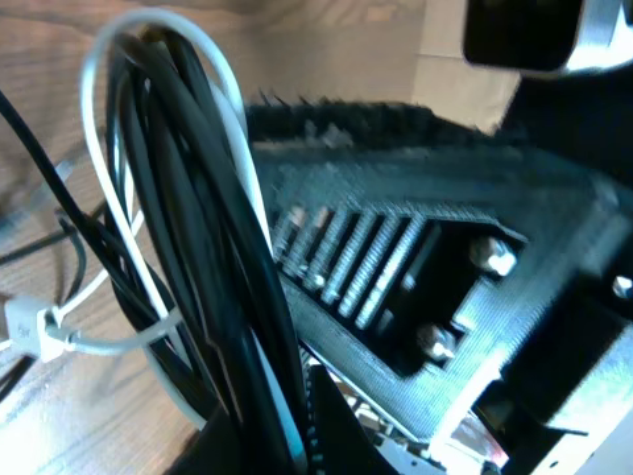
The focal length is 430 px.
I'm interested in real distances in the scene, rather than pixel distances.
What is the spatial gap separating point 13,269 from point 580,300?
0.821 ft

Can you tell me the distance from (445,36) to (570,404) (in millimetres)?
783

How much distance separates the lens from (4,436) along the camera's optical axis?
0.238 metres

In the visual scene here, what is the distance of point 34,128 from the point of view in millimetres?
206

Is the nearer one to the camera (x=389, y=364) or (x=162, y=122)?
(x=162, y=122)

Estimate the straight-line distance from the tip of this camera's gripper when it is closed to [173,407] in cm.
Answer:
34.1

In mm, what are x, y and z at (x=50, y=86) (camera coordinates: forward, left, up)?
(209, 136, 77)

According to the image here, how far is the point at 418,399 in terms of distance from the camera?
9.2 cm

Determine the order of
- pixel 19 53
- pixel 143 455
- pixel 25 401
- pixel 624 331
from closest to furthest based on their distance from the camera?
pixel 624 331, pixel 19 53, pixel 25 401, pixel 143 455

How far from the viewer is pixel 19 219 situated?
0.695 ft

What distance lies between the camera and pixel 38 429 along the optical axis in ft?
0.851

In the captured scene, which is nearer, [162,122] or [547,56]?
[162,122]

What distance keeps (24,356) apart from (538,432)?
260 mm

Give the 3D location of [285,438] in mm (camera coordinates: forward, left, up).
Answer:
(74, 6, -35)

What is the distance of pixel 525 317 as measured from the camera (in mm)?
85

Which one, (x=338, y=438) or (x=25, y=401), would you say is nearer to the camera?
(x=338, y=438)

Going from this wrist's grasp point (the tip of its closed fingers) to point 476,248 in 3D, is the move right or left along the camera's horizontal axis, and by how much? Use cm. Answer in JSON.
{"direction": "right", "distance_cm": 3.8}

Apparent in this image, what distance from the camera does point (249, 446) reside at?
67 millimetres

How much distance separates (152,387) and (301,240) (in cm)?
31.6

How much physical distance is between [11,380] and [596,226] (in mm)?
285

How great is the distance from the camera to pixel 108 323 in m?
0.289

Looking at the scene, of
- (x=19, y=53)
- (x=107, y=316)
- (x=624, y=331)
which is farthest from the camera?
(x=107, y=316)

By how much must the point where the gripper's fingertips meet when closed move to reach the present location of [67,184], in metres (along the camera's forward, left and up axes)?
(0.137, 0.133, 0.064)

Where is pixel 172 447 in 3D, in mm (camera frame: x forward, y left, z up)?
(404, 141, -204)

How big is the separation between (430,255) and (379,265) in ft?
0.035

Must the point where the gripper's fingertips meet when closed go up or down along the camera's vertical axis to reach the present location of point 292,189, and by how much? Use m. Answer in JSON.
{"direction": "up", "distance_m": 0.043}

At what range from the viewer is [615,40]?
96mm
